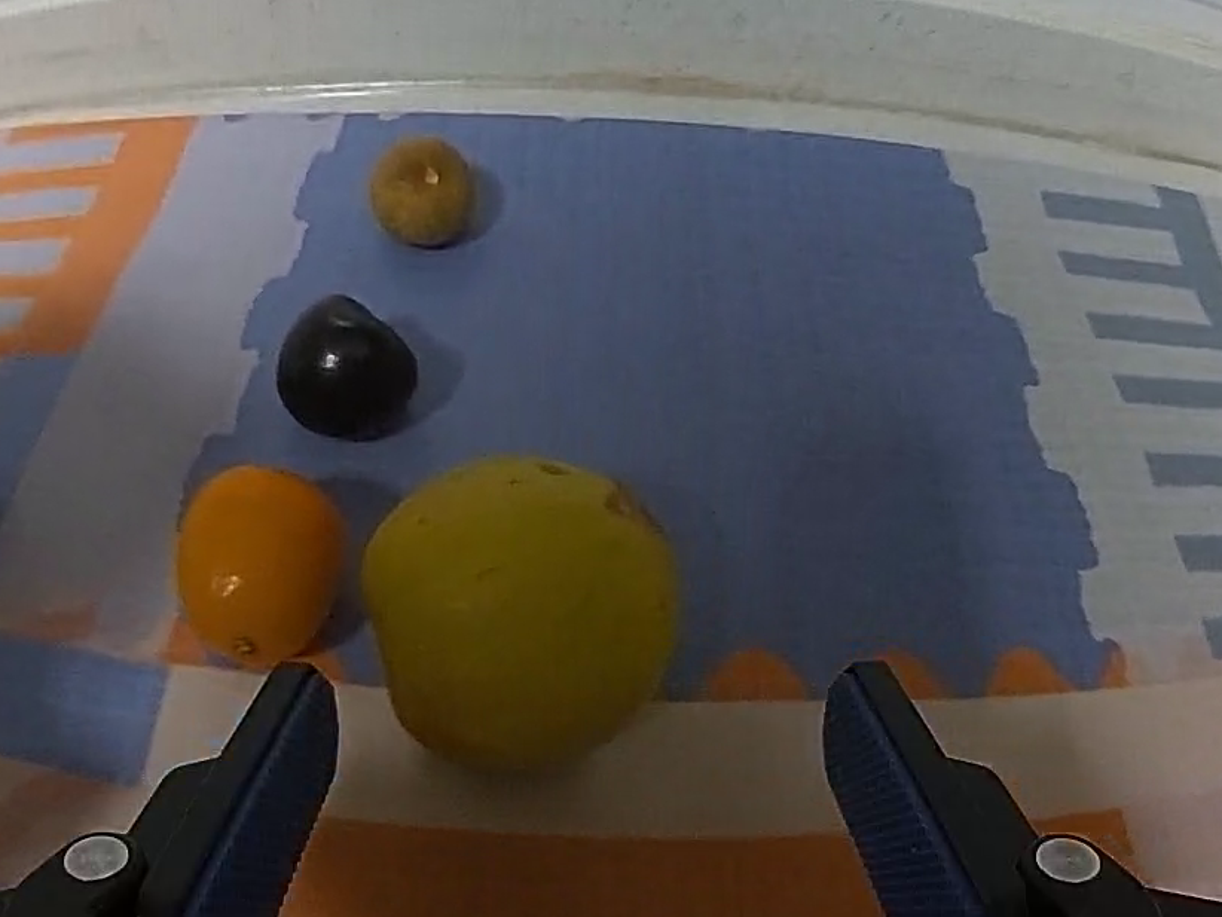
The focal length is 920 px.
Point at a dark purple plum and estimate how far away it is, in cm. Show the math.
Pixel: (345, 366)
Opposite edges: (289, 331), (401, 420)
Apparent size = √((401 - 289)² + (420 - 331)²) = 143 px
Actual size ≈ 3.0 cm
Depth = focal length × actual size / apparent size = 920 × 3.0 / 143 = 19.3 cm
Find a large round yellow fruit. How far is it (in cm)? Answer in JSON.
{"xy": [519, 607], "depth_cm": 12.2}
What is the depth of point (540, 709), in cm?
12.4
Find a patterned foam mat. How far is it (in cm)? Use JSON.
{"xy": [865, 329], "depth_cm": 21.7}
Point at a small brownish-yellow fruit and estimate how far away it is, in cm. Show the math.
Pixel: (422, 190)
Opposite edges: (369, 192), (477, 192)
Apparent size = 477 - 369 = 108 px
Actual size ≈ 2.7 cm
Depth = focal length × actual size / apparent size = 920 × 2.7 / 108 = 23.0 cm
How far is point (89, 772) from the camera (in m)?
0.142
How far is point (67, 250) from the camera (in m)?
0.234
